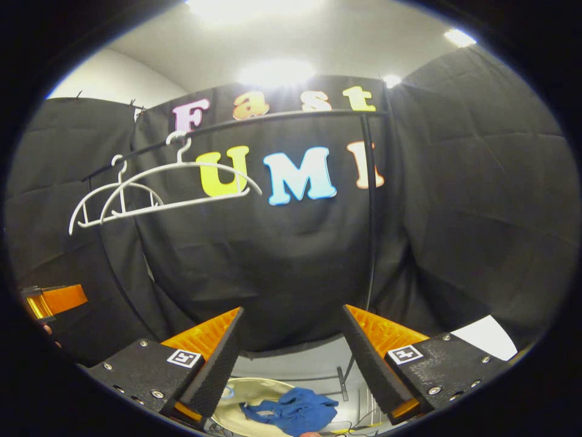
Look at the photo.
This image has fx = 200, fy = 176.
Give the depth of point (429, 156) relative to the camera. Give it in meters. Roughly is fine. 0.78 m
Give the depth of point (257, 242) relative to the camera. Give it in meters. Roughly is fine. 1.07 m
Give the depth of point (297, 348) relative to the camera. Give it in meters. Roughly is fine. 1.07 m
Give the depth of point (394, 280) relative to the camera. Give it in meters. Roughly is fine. 1.17 m
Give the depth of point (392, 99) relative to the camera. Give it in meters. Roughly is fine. 0.93 m
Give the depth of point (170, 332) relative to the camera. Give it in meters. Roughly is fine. 0.92 m
